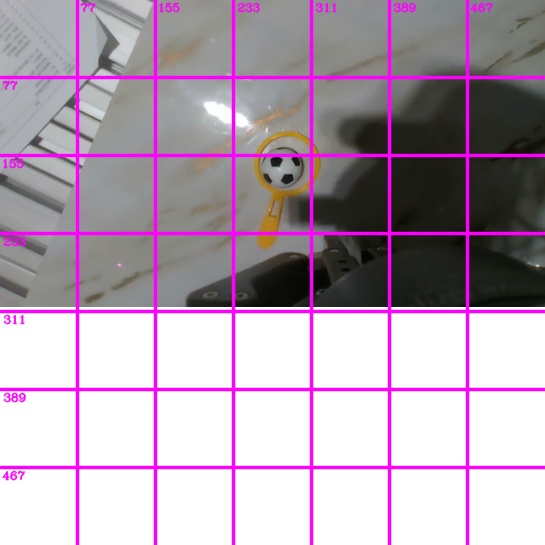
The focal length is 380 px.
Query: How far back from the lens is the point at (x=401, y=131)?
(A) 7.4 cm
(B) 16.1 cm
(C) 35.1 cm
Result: (C) 35.1 cm
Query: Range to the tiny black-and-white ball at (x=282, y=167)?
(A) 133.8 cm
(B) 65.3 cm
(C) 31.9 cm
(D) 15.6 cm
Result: (C) 31.9 cm
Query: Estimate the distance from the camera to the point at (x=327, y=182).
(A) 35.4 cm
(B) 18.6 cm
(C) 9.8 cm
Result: (A) 35.4 cm
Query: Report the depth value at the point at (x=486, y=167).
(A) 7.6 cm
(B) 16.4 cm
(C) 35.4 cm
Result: (C) 35.4 cm
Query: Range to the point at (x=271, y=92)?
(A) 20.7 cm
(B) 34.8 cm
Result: (B) 34.8 cm
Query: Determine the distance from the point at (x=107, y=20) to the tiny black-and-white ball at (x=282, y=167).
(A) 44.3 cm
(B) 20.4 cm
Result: (B) 20.4 cm
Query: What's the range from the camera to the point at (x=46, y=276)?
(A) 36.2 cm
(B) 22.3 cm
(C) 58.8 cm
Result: (A) 36.2 cm
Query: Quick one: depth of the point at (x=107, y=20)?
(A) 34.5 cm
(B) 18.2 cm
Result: (A) 34.5 cm
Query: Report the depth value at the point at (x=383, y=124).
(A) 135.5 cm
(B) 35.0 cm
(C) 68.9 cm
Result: (B) 35.0 cm
